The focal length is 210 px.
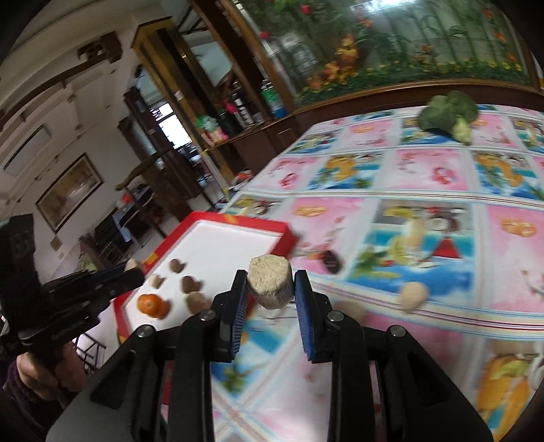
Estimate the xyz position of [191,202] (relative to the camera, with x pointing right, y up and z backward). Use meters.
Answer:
(-1.449, 0.399, -3.678)

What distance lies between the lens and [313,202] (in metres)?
0.31

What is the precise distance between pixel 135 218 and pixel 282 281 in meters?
4.14

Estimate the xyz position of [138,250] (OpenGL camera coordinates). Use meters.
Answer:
(-2.387, -0.485, -3.249)

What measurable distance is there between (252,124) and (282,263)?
1.78 m

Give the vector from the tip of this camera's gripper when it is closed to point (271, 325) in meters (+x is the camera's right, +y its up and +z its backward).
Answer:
(0.001, -0.061, -0.057)

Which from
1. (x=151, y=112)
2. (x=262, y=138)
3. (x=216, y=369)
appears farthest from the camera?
(x=151, y=112)

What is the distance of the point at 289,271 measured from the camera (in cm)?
11.2

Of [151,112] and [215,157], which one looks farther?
[151,112]

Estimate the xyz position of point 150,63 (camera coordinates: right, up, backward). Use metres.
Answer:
(-1.352, 1.823, -1.540)

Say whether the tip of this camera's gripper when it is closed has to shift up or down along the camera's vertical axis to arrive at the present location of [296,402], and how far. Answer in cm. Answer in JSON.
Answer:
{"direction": "down", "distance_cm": 9.9}

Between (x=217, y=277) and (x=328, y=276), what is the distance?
5.82 inches

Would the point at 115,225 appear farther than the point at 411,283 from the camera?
Yes

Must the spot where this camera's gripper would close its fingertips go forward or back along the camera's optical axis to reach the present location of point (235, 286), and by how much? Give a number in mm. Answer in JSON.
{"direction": "back", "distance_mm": 28}

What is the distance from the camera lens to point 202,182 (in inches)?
157.65

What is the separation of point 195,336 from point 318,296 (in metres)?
0.06

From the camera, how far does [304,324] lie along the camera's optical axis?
0.268 ft

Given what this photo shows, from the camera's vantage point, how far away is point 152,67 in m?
1.58

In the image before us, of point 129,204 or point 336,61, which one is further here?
point 129,204

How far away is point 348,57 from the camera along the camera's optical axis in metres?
0.87

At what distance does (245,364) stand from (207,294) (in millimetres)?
116

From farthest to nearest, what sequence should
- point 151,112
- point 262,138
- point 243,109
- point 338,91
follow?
point 151,112, point 243,109, point 262,138, point 338,91

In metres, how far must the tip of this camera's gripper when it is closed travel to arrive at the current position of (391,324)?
0.10

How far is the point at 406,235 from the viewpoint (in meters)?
0.18

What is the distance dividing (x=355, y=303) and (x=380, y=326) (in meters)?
0.03

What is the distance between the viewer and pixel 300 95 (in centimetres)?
129.5

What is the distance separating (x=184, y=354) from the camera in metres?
0.06
